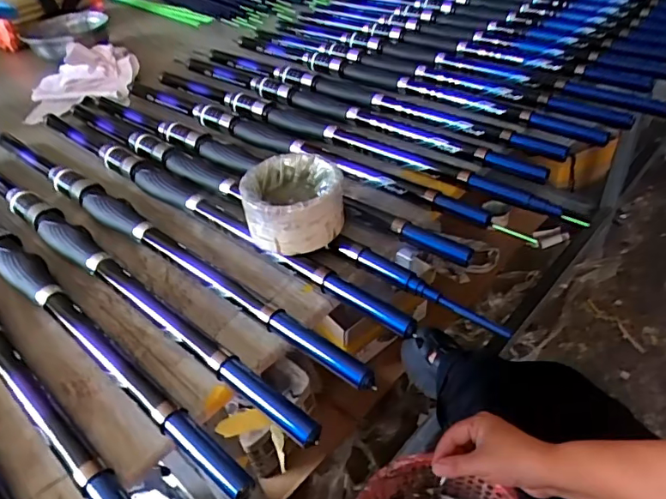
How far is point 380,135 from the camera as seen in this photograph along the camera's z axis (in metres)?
0.584

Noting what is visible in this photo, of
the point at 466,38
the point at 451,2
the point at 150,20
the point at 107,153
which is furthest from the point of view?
the point at 150,20

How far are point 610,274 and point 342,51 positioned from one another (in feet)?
3.666

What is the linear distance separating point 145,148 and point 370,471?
82.0 cm

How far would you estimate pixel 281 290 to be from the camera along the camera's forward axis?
1.330 ft

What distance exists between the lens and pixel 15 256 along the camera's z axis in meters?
0.440

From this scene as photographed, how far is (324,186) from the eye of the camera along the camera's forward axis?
407 millimetres

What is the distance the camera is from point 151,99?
0.695 m

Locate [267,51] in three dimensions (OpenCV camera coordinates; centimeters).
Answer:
(-10.5, -31.6, 79.7)

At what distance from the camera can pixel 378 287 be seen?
0.404 meters

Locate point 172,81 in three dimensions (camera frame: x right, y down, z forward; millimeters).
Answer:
(-232, -242, 721)

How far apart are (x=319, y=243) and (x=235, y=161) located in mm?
183

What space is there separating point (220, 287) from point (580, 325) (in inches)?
47.45

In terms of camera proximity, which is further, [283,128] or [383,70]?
[383,70]

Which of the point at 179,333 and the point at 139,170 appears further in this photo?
the point at 139,170

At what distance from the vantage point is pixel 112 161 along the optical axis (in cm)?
56.2

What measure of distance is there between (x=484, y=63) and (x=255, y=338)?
0.526 m

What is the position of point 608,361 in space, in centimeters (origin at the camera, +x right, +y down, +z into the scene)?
(68.6, 27.8, 124.0)

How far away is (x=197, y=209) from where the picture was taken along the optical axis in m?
0.478

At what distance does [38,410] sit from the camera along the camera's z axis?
0.324 m

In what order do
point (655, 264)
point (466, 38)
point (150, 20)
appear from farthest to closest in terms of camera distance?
point (655, 264)
point (150, 20)
point (466, 38)

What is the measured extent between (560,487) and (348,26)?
73.1 cm

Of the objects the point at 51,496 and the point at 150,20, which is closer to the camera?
the point at 51,496
